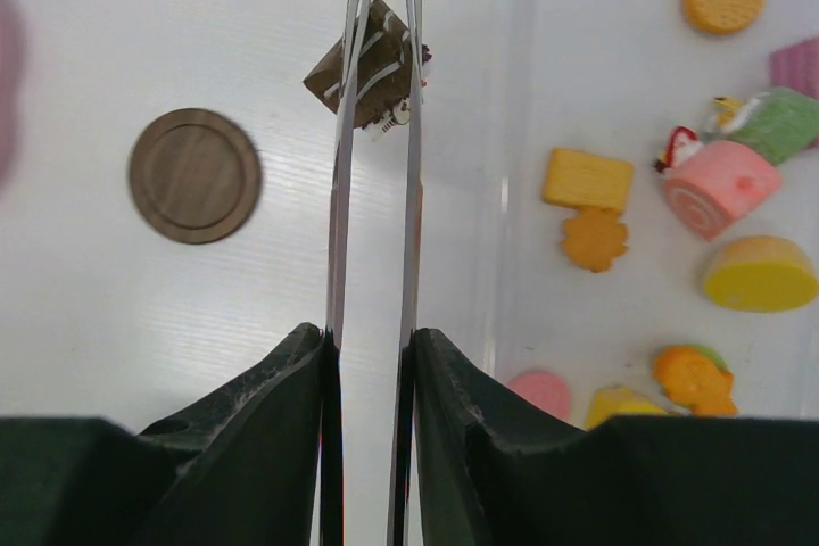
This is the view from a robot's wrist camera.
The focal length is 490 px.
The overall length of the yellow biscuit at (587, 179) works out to 2.1 inches.
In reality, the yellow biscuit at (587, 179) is 1.3 inches wide.
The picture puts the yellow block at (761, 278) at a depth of 11.4 inches.
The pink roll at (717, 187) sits 10.8 inches from the camera.
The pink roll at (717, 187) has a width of 2.3 inches.
